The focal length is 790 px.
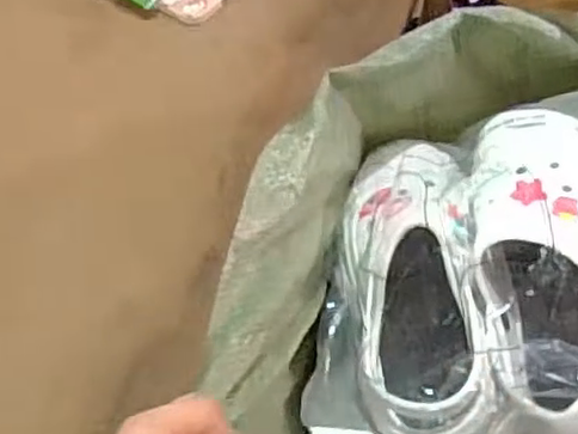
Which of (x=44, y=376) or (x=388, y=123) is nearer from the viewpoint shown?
(x=44, y=376)

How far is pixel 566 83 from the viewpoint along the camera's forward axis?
645mm

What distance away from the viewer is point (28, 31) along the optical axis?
70.0 cm

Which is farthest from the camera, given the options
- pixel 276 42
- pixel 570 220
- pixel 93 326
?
pixel 276 42

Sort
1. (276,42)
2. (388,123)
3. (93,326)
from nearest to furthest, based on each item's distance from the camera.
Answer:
1. (93,326)
2. (388,123)
3. (276,42)

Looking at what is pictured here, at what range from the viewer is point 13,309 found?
1.845 ft

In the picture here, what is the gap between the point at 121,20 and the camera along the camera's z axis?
2.320ft

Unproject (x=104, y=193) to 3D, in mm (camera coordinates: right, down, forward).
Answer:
(-136, -17, 617)

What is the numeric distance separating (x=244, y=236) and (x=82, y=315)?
0.517ft

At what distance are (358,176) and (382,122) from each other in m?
0.055

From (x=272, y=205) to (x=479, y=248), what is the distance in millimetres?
136

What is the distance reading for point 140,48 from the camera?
691mm

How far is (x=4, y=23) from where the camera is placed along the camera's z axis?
2.319ft

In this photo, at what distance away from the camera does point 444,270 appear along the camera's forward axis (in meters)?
0.506

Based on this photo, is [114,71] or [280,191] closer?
[280,191]

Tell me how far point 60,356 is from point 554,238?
0.329 metres

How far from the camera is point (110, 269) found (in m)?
0.580

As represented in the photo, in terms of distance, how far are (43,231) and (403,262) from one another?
26.4cm

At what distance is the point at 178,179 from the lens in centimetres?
62.0

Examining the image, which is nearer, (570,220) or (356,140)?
(570,220)

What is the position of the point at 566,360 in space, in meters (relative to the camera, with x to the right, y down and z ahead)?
(0.165, 0.085, 0.453)

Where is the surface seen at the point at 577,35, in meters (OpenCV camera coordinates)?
(0.219, -0.138, 0.585)

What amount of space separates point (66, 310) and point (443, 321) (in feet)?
0.844
